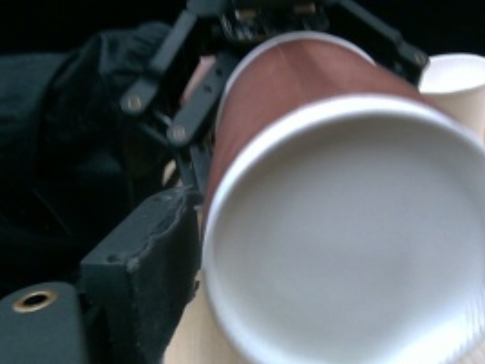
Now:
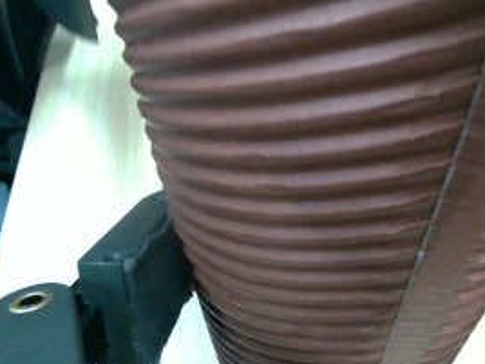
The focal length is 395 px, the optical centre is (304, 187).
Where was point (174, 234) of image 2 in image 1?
on the gripper
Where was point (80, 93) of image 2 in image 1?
hidden
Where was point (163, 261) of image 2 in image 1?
on the gripper
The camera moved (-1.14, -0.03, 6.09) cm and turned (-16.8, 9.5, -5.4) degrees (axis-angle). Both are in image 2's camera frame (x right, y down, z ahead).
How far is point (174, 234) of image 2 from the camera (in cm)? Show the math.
In image 1: it moves with the camera, so can't triangulate
Depth by eye: about 7.6 cm
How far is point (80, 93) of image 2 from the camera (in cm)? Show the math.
In image 1: hidden, so can't triangulate
Depth by eye: about 28.5 cm
